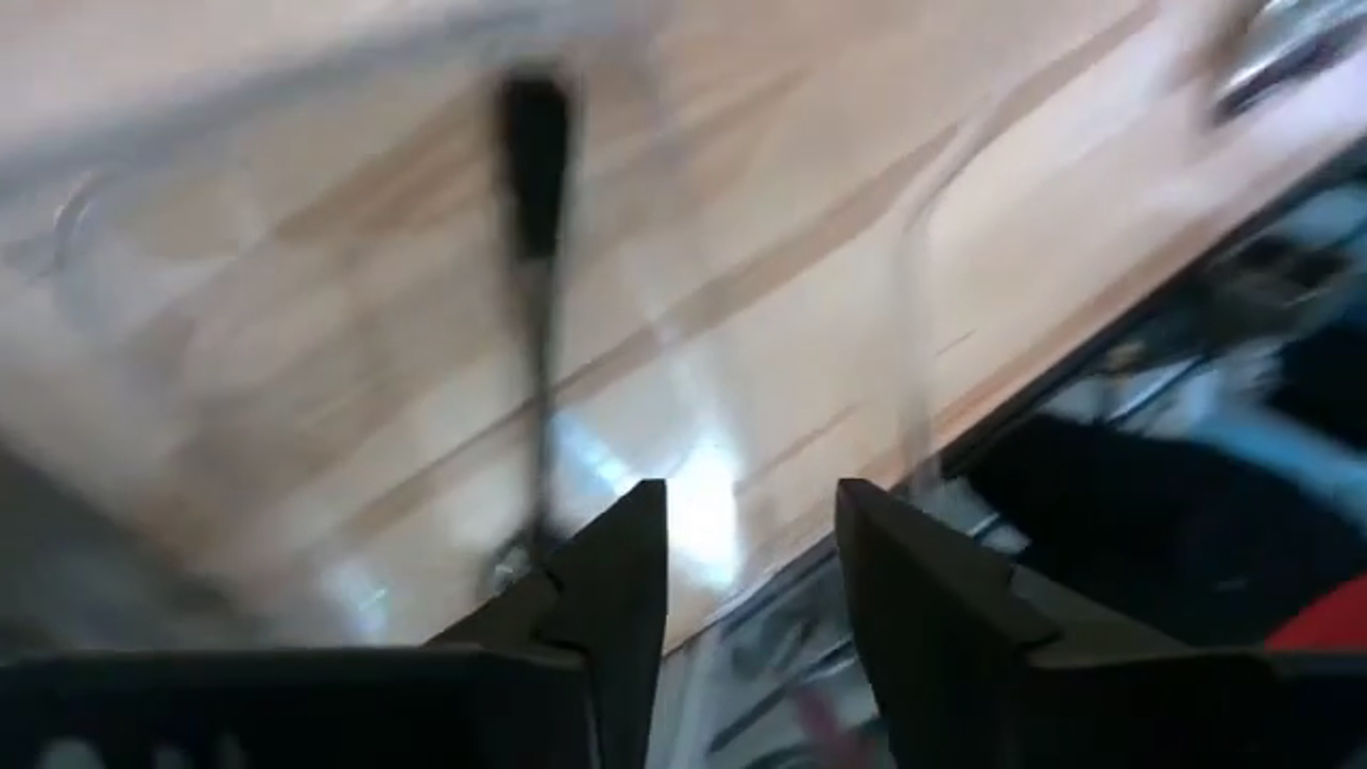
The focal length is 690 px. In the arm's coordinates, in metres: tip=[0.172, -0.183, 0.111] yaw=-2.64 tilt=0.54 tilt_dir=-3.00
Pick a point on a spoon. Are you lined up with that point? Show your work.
Spoon: pixel (535, 321)
Going straight down, the gripper lands at: (527, 279)
Error right in the image ≈ 0.000 m
Error up in the image ≈ -0.014 m
Image right, in the arm's axes = (cos(yaw), sin(yaw)) = (cos(-2.64), sin(-2.64)) = (-0.877, -0.481)
Image up, in the arm's axes = (-sin(yaw), cos(yaw)) = (0.481, -0.877)
Move = error right · image right + error up · image up = 0.000 · (-0.877, -0.481) + (-0.014) · (0.481, -0.877) = (-0.007, 0.012) m
New position = tip + move = (0.172, -0.183) + (-0.007, 0.012) = (0.165, -0.171) m
Distance to move = √((-0.007)² + 0.012²) = 0.014 m
Lined up (within 0.02 m)? 0.014 < 0.02, so yes
